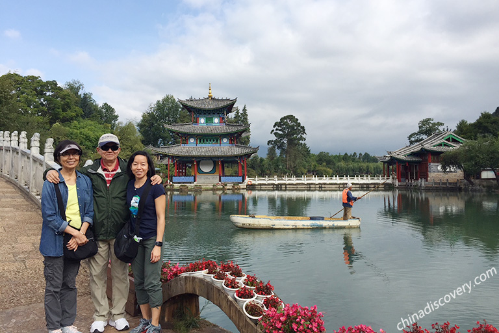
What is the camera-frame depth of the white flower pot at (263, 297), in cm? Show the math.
Edge pixels: (255, 297), (274, 294)
Real span across the line of sight ≈ 17.8 cm
Span in the image = sqrt((274 - 255)^2 + (297 - 294)^2) = 19 px
Focal length ≈ 350 px
Distance = focal length * real span / span in the image = 350 * 17.8 / 19 = 327.9 cm
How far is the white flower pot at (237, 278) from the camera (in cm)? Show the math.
Edge pixels: (229, 276), (246, 275)
Real span across the line of sight ≈ 17.9 cm
Span in the image = sqrt((246 - 229)^2 + (276 - 275)^2) = 17 px
Distance = focal length * real span / span in the image = 350 * 17.9 / 17 = 368.5 cm
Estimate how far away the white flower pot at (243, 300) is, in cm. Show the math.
Edge pixels: (234, 297), (256, 297)
Real span across the line of sight ≈ 20.2 cm
Span in the image = 256 - 234 = 22 px
Distance = focal length * real span / span in the image = 350 * 20.2 / 22 = 321.4 cm
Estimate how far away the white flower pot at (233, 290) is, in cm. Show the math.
Edge pixels: (222, 285), (242, 285)
Real span across the line of sight ≈ 18.9 cm
Span in the image = 242 - 222 = 20 px
Distance = focal length * real span / span in the image = 350 * 18.9 / 20 = 330.7 cm
